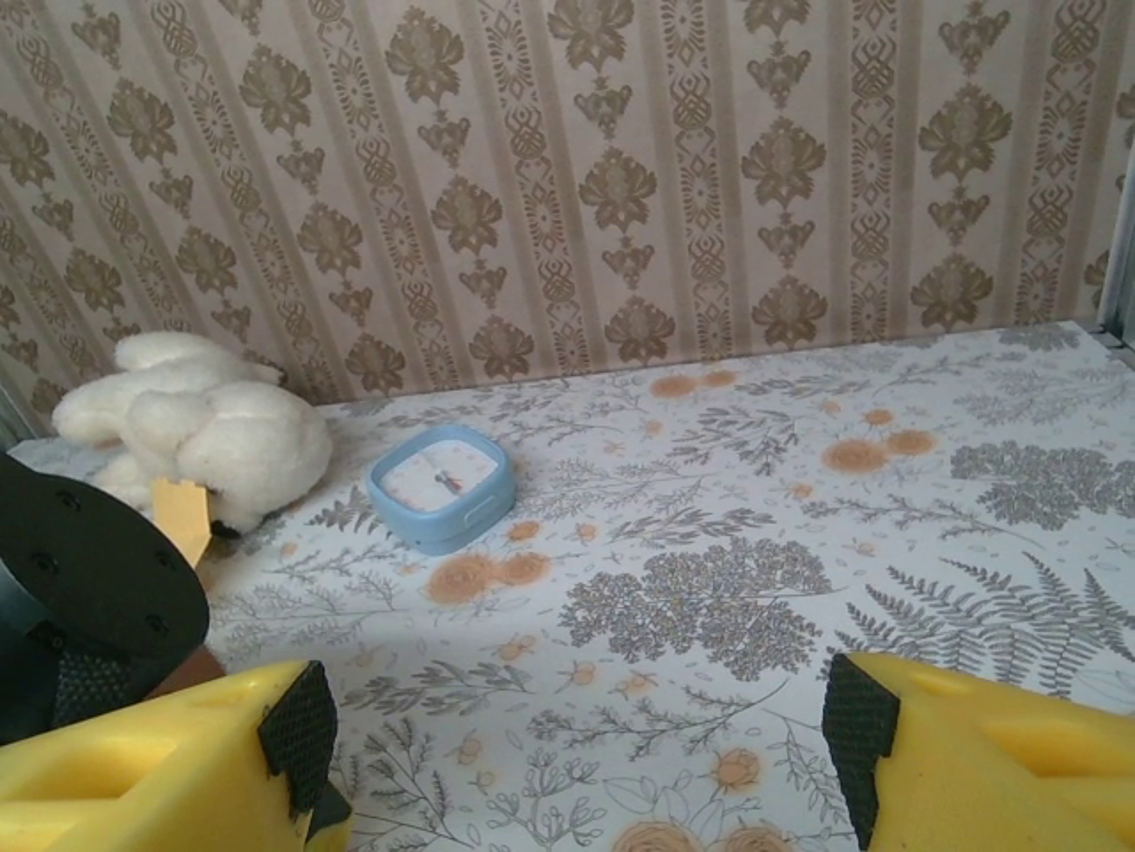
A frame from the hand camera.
Q1. If this photo were cropped to just its left half, would most of the white plush toy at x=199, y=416 survive the crop?
[A] yes [B] no
A1. A

Q2. Does nudging the white plush toy toward the right edge of the picture mean closing in on the blue clock sideways?
[A] yes [B] no
A2. A

